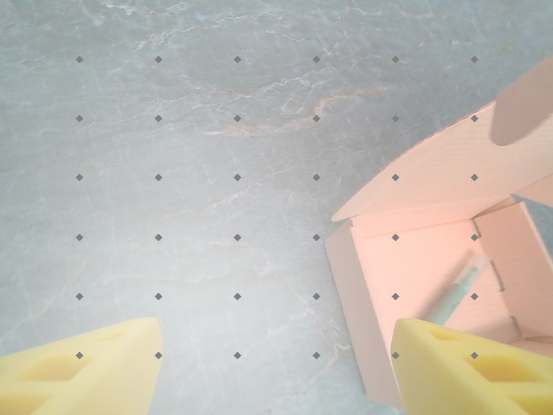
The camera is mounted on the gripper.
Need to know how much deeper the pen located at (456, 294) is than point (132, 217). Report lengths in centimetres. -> 4.1 centimetres
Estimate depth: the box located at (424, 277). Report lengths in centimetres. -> 25.4 centimetres
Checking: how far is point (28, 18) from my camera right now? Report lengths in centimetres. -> 22.5 centimetres
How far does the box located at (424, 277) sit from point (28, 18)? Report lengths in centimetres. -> 33.1 centimetres
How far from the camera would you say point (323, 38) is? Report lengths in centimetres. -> 31.2 centimetres
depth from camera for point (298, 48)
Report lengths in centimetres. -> 29.7 centimetres
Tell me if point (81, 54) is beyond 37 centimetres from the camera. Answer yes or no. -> No
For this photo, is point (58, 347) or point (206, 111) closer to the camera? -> Point (58, 347)
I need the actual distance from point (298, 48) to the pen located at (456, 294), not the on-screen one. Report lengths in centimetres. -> 23.6 centimetres
